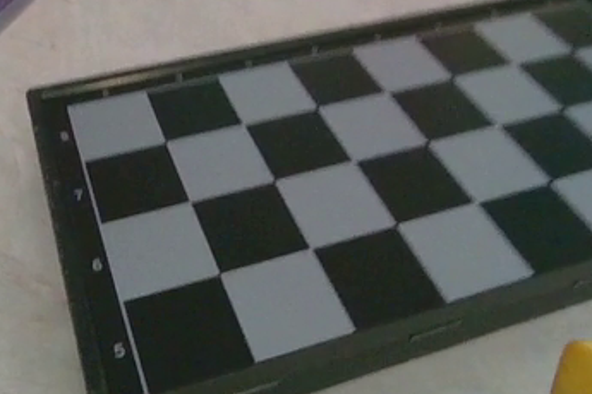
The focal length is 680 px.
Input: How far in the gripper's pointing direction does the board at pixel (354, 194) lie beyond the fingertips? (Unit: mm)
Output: 189 mm
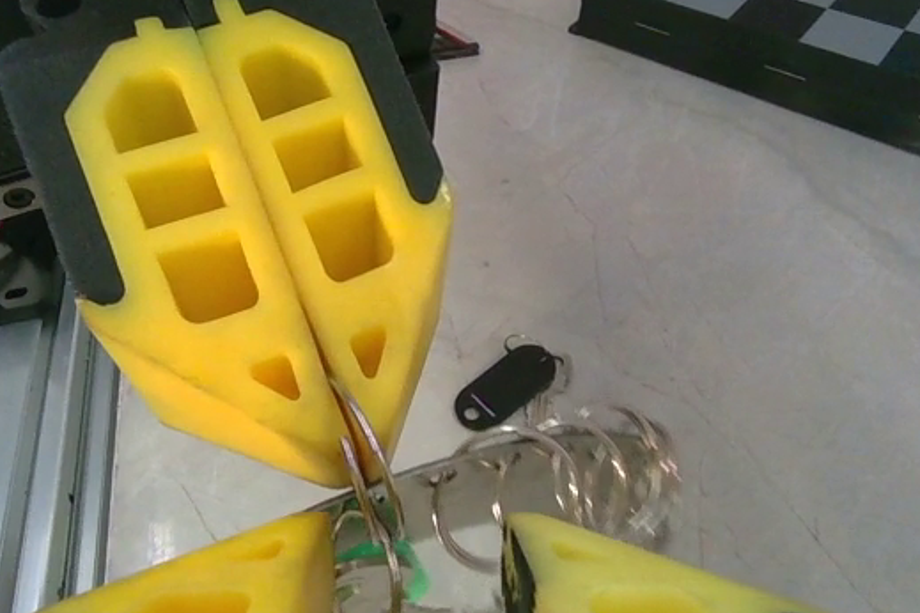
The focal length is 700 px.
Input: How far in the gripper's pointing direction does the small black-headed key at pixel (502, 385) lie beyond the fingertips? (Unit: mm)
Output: 174 mm
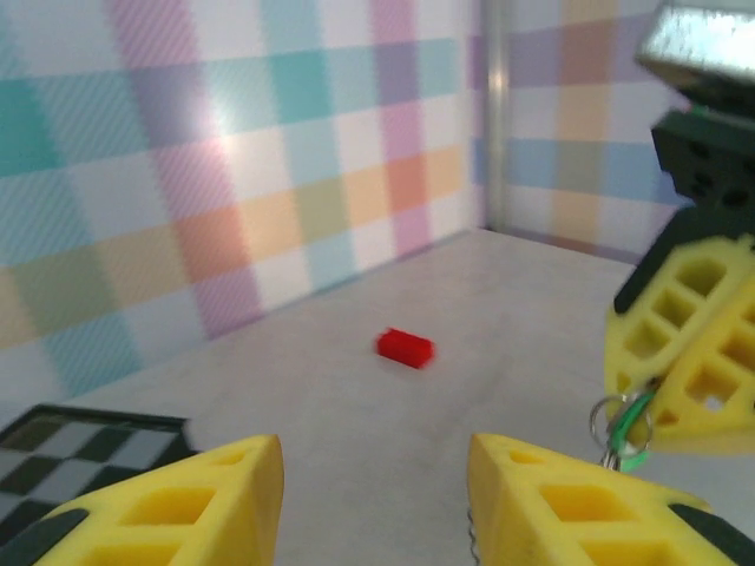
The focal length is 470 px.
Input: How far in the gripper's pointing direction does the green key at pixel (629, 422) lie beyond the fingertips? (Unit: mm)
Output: 35 mm
